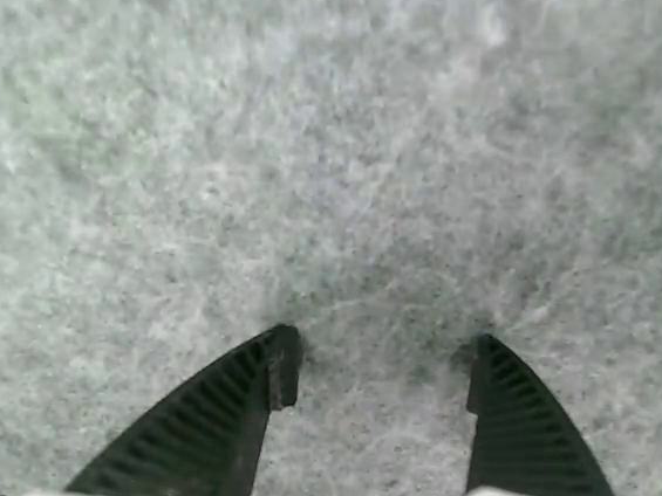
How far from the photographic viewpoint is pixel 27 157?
0.155 meters

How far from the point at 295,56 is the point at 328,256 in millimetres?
58

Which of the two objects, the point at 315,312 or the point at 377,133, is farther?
the point at 315,312

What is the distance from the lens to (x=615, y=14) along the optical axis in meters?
0.131

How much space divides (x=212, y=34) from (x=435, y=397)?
0.423 feet

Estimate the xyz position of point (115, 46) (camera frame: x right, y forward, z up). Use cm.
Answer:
(-5.7, 14.2, 5.4)

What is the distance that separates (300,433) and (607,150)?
13.2 centimetres

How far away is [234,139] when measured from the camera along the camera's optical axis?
0.490ft

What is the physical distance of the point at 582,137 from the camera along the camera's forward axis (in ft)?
0.468

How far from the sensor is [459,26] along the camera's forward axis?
0.135m

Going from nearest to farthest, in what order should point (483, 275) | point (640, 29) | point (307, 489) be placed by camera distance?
point (640, 29)
point (483, 275)
point (307, 489)

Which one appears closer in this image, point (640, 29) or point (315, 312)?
point (640, 29)

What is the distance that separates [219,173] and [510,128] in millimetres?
82

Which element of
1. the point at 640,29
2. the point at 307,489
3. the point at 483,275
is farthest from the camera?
the point at 307,489

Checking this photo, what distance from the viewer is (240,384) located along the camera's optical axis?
113mm

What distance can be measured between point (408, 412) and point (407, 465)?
0.023 meters

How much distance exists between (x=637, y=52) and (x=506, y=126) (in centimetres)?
3.6

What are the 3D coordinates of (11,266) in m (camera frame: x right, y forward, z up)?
(-0.101, 0.169, -0.006)

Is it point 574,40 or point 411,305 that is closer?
point 574,40

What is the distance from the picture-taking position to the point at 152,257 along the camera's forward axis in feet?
0.541

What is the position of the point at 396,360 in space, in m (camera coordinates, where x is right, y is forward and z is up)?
(0.022, 0.172, -0.037)

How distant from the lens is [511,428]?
102 millimetres

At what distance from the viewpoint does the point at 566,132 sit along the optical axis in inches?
5.62
